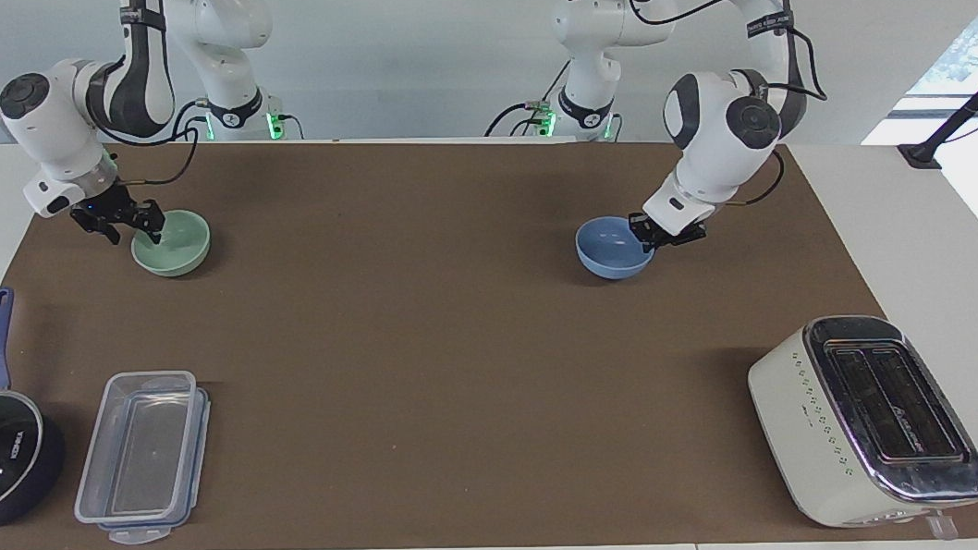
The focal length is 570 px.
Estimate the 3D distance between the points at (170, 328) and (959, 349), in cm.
136.7
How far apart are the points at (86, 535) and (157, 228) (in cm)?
47.7
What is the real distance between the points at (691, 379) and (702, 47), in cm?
132.4
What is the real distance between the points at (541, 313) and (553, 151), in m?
0.415
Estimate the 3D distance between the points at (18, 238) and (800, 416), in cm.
134.8
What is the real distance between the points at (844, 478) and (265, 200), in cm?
102.5
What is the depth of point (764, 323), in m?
1.002
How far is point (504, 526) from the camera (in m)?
0.801
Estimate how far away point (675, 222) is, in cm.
81.1
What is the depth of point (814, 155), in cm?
125.3
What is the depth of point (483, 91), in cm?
192.5
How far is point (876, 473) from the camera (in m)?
0.690
